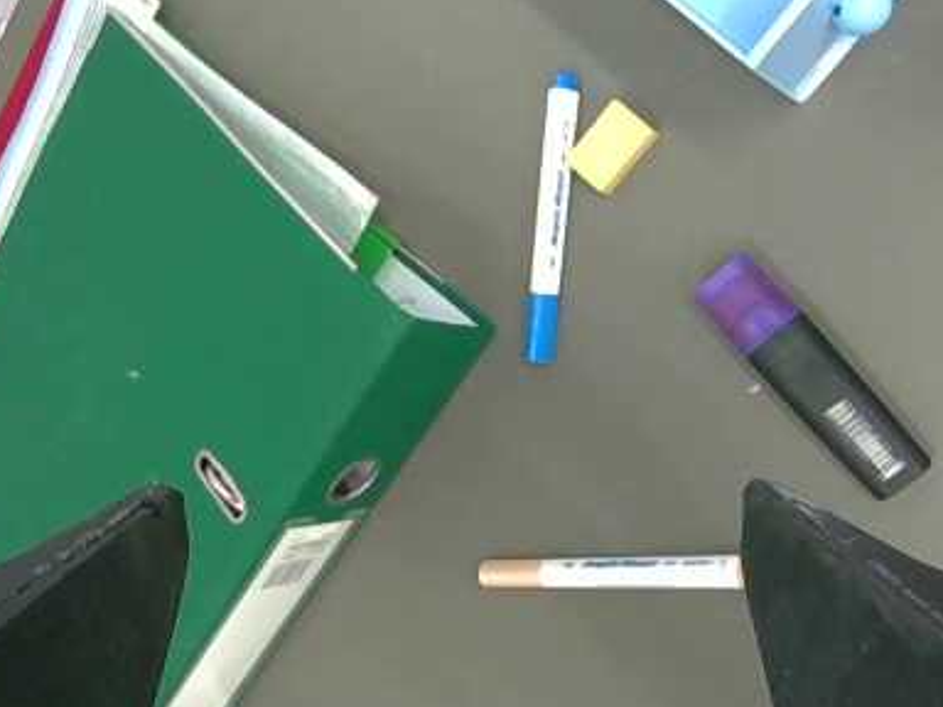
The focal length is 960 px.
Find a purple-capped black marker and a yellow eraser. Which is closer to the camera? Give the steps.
Purple-capped black marker: at (814, 376), depth ≈ 35.7 cm
Yellow eraser: at (612, 146), depth ≈ 39.4 cm
Depths: 35.7 < 39.4
Answer: purple-capped black marker
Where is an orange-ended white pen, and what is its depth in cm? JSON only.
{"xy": [612, 573], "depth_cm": 40.5}
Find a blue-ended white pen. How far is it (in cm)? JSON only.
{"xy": [553, 217], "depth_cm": 41.1}
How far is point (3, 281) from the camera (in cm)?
55.4
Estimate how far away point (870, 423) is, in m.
0.351
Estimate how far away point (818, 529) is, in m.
0.119
